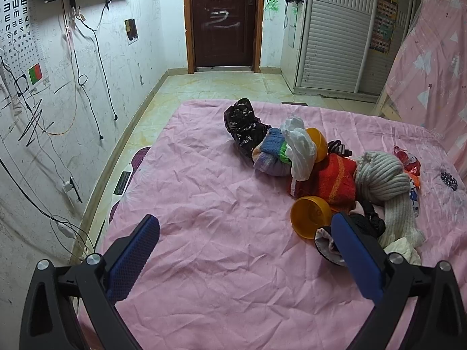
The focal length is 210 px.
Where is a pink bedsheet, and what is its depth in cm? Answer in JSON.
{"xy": [230, 287], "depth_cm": 15.1}
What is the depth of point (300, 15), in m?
1.544
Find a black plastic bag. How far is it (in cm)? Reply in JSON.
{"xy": [246, 129], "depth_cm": 26.1}
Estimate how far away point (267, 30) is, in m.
2.106
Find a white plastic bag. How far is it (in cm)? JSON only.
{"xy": [301, 151], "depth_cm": 18.9}
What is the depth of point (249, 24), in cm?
213.3
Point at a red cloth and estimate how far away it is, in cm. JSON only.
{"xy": [331, 181], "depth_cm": 19.7}
